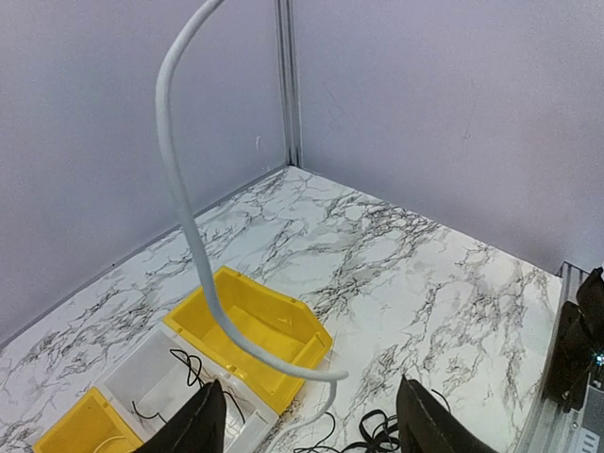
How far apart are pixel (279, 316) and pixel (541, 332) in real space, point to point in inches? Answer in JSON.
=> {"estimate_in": 15.8}
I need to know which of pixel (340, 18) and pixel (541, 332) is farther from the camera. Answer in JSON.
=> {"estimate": "pixel (340, 18)"}
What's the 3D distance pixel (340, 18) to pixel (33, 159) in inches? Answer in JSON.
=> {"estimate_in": 25.6}
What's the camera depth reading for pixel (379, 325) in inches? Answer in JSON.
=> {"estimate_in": 17.2}
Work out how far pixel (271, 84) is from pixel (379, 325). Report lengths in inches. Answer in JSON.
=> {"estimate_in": 23.6}
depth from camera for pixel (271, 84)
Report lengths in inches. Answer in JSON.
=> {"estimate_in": 28.3}
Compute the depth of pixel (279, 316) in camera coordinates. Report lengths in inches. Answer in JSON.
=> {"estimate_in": 16.2}
